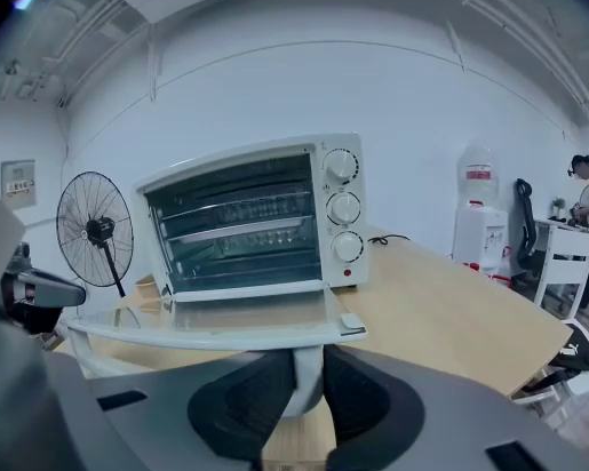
<question>Can you tell how far the surface at (297,375) is from the camera in inches?</question>
<answer>about 3.6 inches</answer>
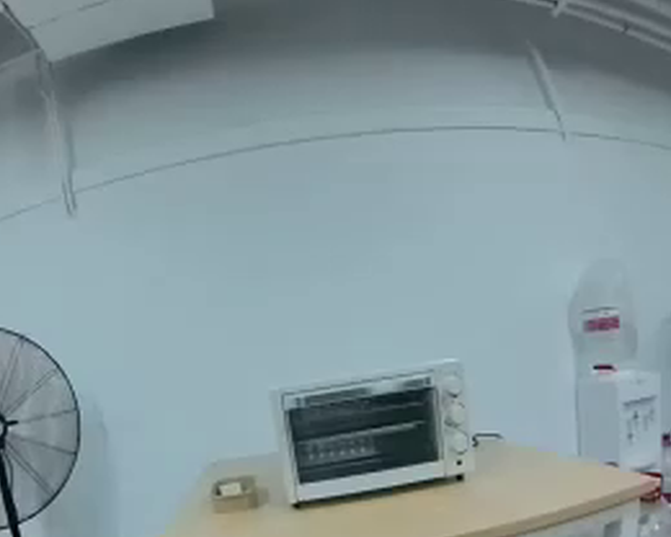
<question>Can you tell how far the surface at (261,122) is from the camera in inches?</question>
<answer>about 78.6 inches</answer>
